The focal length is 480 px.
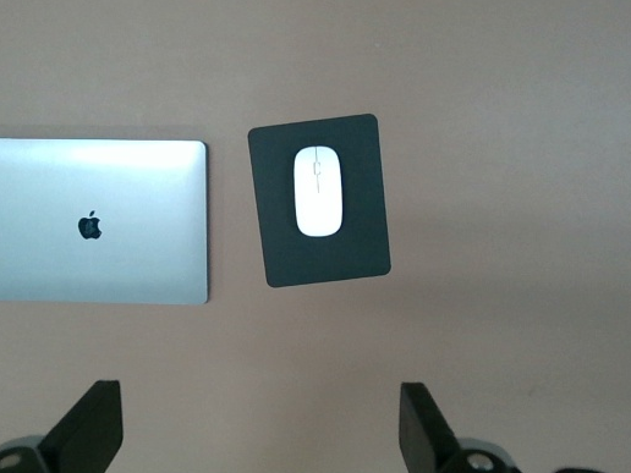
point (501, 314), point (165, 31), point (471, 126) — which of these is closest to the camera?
point (165, 31)

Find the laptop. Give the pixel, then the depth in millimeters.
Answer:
(91,224), 593 millimeters

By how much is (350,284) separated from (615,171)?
367 mm

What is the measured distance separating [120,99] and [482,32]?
0.454 m

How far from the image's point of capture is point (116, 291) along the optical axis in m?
0.610

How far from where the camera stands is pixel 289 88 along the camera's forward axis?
583 millimetres

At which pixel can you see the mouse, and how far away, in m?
(319,190), 0.586 m

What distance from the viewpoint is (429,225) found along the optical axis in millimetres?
619

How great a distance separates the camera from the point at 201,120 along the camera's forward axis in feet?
1.916

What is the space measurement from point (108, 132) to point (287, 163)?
0.230m

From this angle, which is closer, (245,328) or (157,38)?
(157,38)

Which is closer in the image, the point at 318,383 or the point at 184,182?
the point at 184,182

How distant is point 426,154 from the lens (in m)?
0.604

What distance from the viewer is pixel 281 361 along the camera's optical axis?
0.641m

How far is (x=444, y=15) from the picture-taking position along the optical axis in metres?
0.577

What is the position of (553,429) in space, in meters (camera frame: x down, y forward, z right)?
(0.267, 0.675, 0.328)

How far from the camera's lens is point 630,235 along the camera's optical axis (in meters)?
0.634

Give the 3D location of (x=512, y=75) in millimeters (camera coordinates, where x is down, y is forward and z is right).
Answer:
(-200, 593, 244)

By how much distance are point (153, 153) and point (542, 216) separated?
0.503 m
